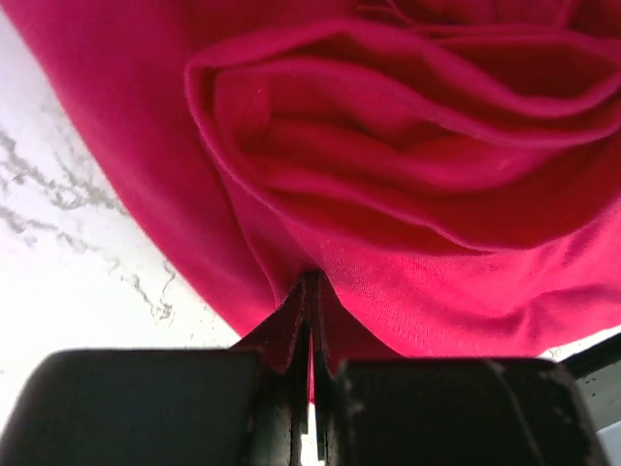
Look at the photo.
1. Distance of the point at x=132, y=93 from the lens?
97 millimetres.
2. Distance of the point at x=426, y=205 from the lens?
111 millimetres.
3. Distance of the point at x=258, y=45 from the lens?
90 millimetres.
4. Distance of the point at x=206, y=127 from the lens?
97 millimetres.
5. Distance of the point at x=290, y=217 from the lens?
110 millimetres.
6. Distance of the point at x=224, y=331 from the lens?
162 millimetres.
